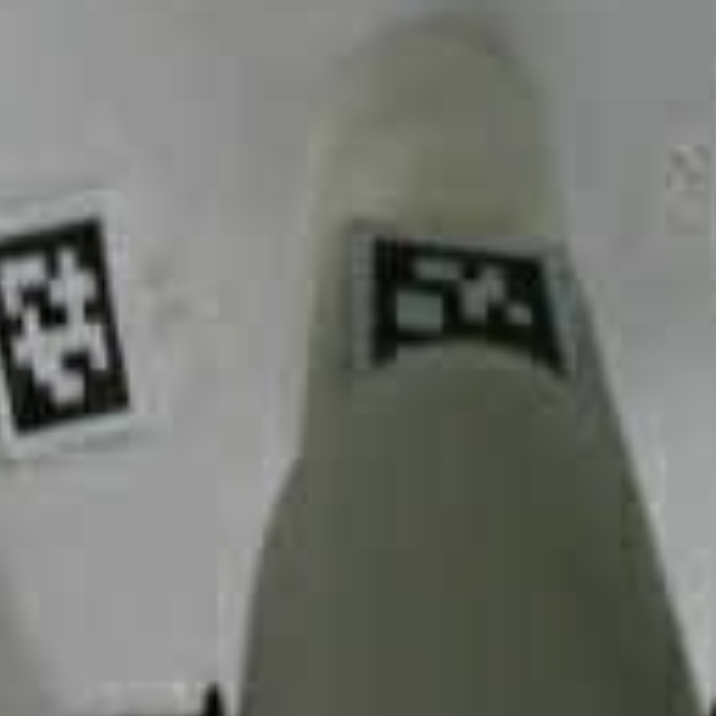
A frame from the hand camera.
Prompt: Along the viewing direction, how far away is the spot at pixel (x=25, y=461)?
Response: ~0.160 m

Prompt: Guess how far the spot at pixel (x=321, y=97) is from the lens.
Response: ~0.141 m

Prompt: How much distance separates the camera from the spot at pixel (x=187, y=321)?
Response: ~0.152 m

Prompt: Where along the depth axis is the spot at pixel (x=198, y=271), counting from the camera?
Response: ~0.150 m

